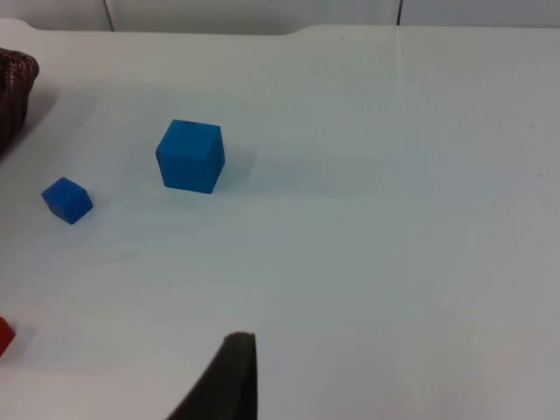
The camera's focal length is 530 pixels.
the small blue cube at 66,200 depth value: 49.6 cm.
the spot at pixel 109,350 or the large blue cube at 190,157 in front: The spot at pixel 109,350.
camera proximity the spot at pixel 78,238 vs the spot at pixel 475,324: The spot at pixel 475,324.
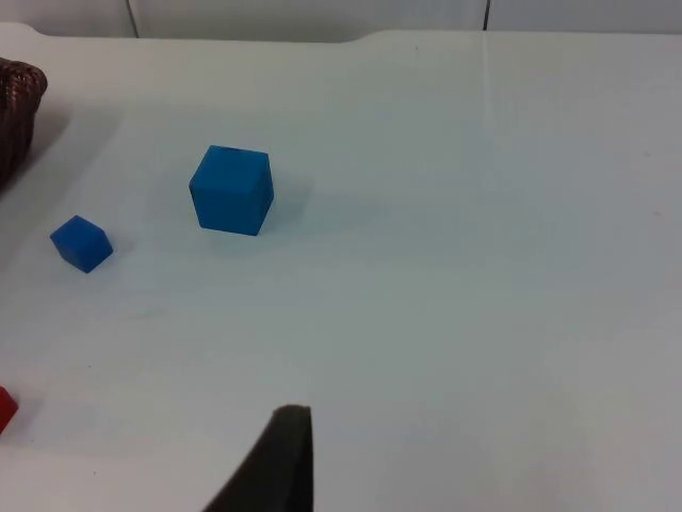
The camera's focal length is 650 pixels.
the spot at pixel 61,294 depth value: 49.9 cm.
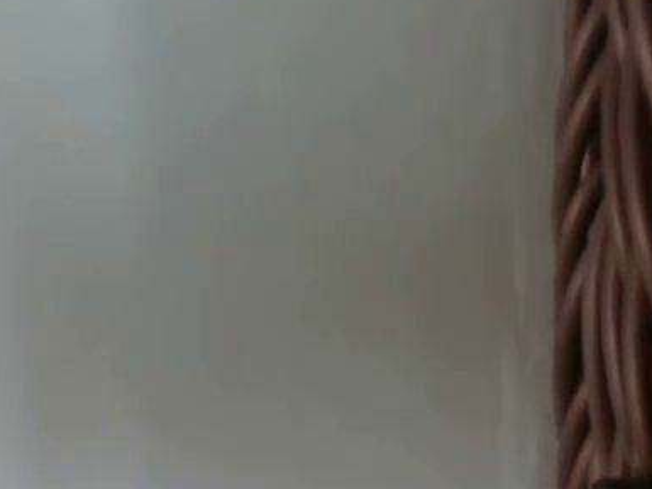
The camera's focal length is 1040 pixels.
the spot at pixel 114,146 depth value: 13.7 cm.
